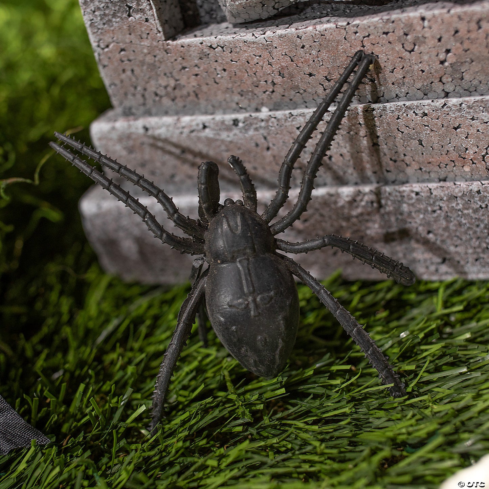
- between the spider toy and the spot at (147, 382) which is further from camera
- The spot at (147, 382)
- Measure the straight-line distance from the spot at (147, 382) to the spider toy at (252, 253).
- 2.6 inches
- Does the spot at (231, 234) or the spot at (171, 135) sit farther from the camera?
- The spot at (171, 135)
